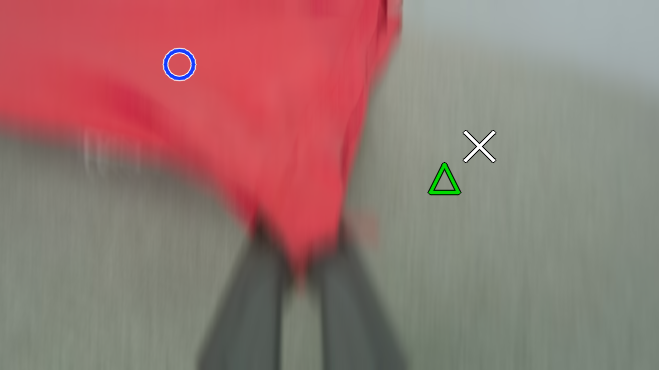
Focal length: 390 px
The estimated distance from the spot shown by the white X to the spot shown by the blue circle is 15.7 centimeters.
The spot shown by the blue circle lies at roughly 18.2 centimeters from the camera.
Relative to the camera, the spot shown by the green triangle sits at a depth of 19.2 centimeters.
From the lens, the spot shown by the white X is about 20.8 centimeters away.
